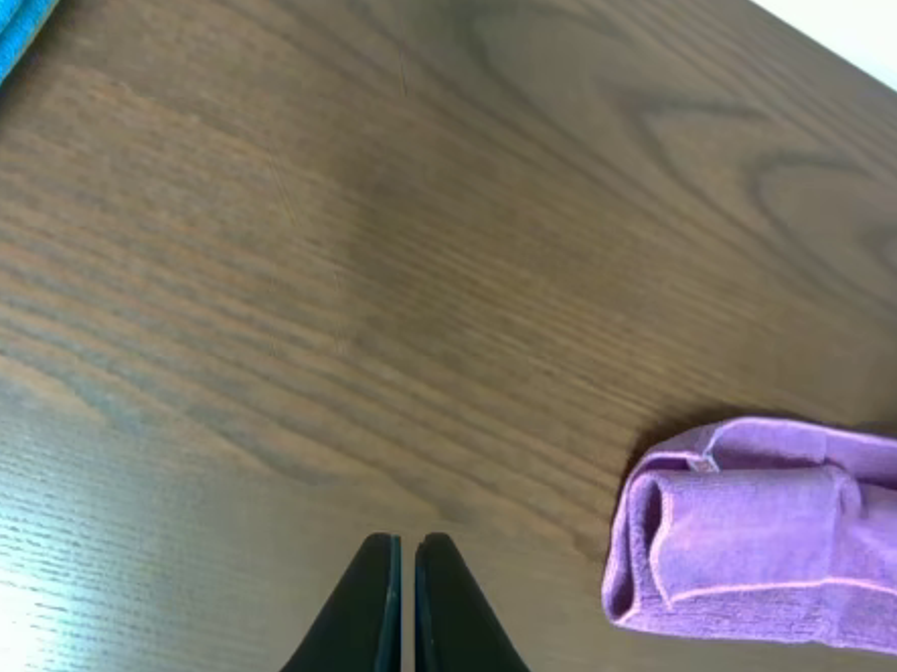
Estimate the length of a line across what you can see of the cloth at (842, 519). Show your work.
True size: about 12.6 cm
Endpoints: (824, 642), (856, 434)
Size in the image = sqrt((856 - 824)^2 + (642 - 434)^2) = 210 px
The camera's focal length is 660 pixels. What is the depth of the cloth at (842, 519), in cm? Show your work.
Depth = focal length * true size / size in the image = 660 * 12.6 / 210 = 39.6 cm
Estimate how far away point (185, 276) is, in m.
0.295
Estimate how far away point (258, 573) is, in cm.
30.0
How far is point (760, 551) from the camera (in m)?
0.365
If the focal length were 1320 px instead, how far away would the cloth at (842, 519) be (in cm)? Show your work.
Depth = focal length * true size / size in the image = 1320 * 12.6 / 210 = 79.2 cm
